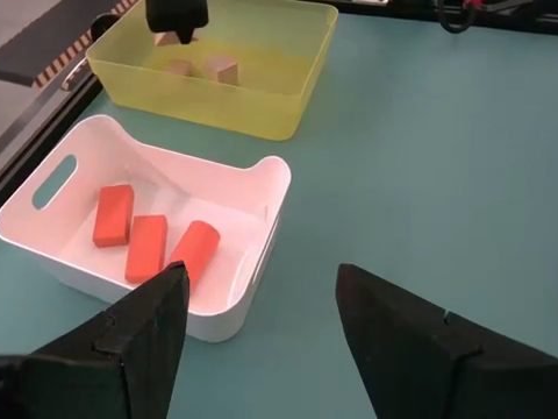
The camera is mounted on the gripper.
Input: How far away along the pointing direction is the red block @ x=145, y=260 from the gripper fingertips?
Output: 19.2 cm
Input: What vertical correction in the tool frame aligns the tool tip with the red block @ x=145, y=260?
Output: down by 9.2 cm
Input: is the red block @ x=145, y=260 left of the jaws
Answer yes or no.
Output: yes
